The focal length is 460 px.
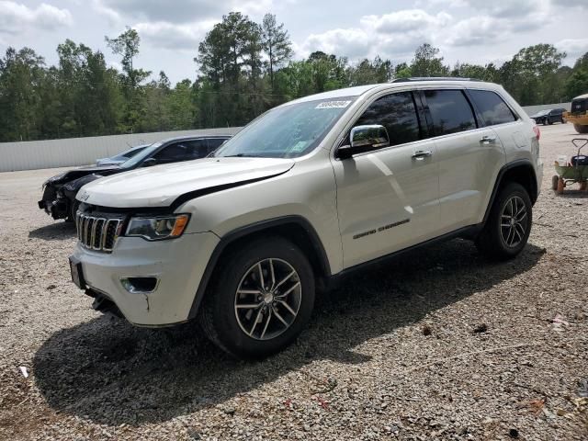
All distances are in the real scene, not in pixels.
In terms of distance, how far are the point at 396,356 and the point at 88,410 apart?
2022 millimetres

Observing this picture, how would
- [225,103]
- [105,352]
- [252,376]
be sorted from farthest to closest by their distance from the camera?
1. [225,103]
2. [105,352]
3. [252,376]

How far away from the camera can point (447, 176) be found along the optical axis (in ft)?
14.0

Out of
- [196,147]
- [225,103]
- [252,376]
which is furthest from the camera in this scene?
[225,103]

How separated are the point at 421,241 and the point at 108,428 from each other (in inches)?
111

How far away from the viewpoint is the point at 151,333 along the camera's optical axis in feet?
12.9

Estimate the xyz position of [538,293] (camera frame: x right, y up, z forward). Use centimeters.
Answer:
(219, -65, 416)

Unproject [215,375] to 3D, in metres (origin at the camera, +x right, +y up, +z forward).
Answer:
(-0.53, -1.05, 3.15)

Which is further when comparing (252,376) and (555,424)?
(252,376)

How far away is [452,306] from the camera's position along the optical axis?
4023mm

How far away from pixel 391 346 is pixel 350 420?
3.00 feet

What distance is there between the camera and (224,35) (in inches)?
2640

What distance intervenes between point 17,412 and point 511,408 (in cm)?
296

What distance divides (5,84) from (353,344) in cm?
6898

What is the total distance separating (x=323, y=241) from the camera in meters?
3.39

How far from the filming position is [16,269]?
6.21 metres

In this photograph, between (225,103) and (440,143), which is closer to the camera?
(440,143)

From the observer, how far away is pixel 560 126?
128 feet

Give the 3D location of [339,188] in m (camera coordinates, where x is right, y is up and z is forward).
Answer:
(0.34, 0.24, 3.47)

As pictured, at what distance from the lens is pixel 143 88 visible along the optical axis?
72.2 m

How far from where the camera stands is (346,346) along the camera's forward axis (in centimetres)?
343

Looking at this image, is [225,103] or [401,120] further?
[225,103]

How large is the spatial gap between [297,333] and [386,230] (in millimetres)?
1116
